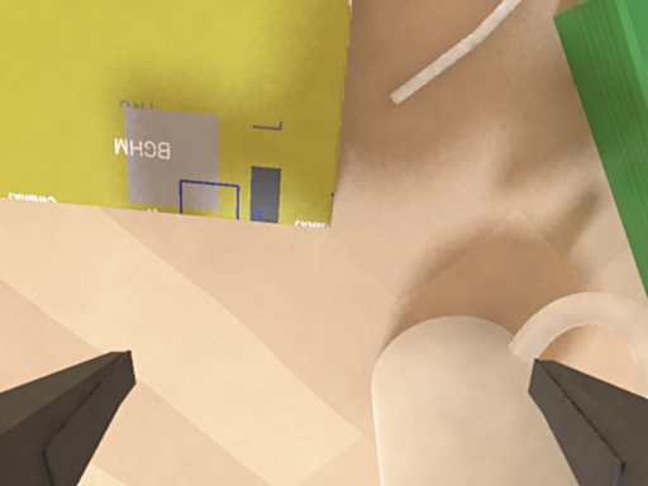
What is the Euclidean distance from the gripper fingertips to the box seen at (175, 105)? 3.3 in in a straight line.
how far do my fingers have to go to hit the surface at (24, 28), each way Roughly 3.3 in to the left, 3.1 in up and 1.6 in forward.
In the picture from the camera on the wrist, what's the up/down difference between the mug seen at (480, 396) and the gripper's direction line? 0.9 in down relative to the gripper axis.
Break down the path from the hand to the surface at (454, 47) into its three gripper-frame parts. You'd move 1.6 in to the right, 3.1 in up and 2.6 in forward.
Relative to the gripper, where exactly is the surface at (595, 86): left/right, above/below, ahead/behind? The fingertips need to go 3.3 in to the right, 2.6 in up and 2.3 in forward.
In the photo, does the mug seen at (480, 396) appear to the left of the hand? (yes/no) No
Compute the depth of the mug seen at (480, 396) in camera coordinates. Around 4.6 in.
